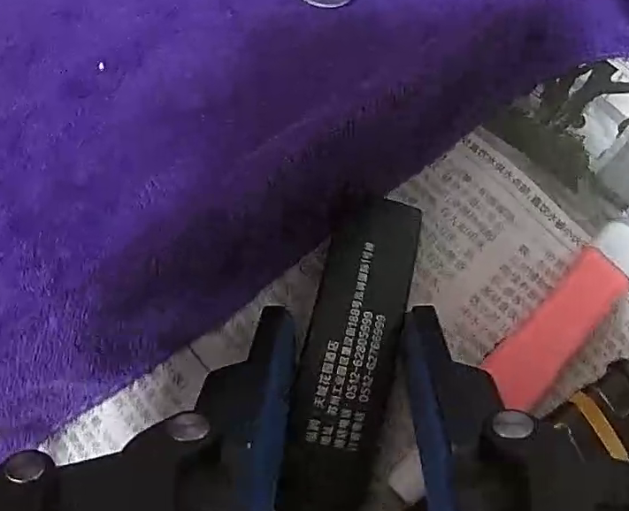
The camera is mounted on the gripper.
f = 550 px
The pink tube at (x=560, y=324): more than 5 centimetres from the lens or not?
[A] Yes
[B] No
A
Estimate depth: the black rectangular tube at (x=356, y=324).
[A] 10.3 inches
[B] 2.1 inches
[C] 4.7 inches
C
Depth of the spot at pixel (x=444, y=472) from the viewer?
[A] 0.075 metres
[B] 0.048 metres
A
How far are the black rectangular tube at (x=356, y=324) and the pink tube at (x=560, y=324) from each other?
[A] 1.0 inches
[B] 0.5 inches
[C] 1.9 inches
C
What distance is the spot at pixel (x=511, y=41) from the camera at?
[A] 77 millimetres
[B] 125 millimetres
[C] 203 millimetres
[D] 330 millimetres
B
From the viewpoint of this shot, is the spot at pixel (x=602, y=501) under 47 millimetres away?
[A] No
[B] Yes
A
